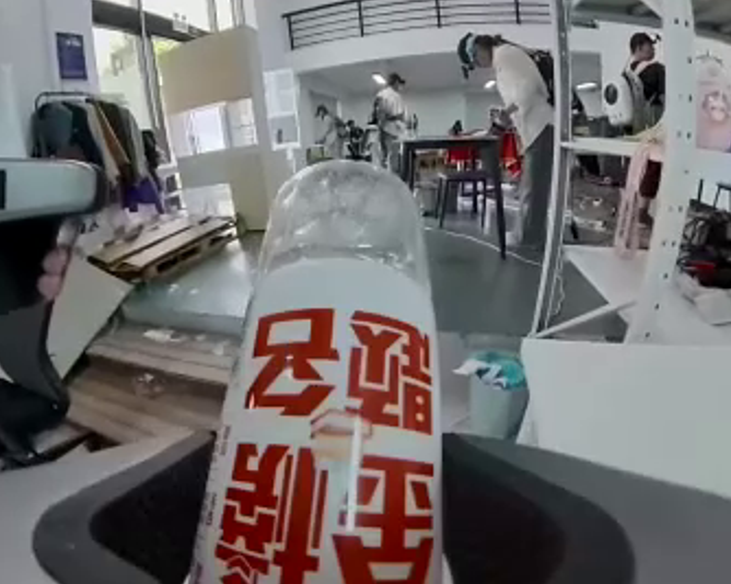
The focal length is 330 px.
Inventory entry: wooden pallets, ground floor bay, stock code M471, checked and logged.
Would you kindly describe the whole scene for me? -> A clear bottle-like object with a white label and bold red characters fills the foreground, between the dark parts of a gripper. Behind it is a bright indoor space with a clothes rack, wooden pallets, a bin and white shelving. Several people are standing or working further back, some of them wearing caps and backpacks.
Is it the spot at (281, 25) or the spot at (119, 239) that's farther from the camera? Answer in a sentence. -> Of the spot at (281, 25) and the spot at (119, 239), the one farther from the camera is the spot at (281, 25).
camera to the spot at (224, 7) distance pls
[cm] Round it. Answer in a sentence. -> From where the picture was taken, the spot at (224, 7) is about 431 centimetres away.
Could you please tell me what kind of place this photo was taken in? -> It was taken indoors, in a bright, cluttered workshop-like room with a grey floor and large windows.
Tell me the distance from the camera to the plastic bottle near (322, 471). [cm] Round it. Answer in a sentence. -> The camera sees the plastic bottle near (322, 471) at a depth of 6 centimetres.
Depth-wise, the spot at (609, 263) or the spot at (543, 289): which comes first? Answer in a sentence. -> Of the two, the spot at (609, 263) and the spot at (543, 289), the one nearest the camera is the spot at (609, 263).
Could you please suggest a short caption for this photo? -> Gripper view of a busy workshop
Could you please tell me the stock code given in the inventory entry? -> The stock code given in the entry is M471.
